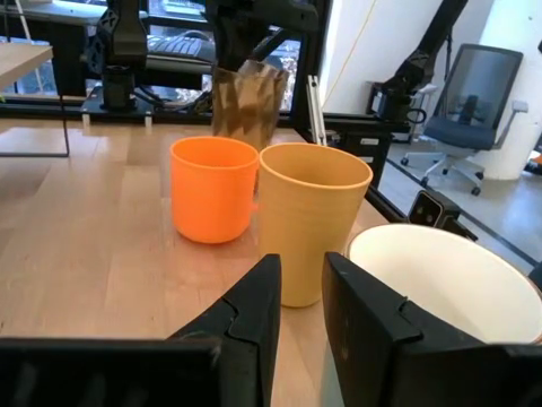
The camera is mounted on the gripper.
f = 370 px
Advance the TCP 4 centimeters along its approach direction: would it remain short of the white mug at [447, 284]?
yes
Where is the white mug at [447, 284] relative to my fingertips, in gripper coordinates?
7 centimeters right, 4 centimeters down and 5 centimeters forward
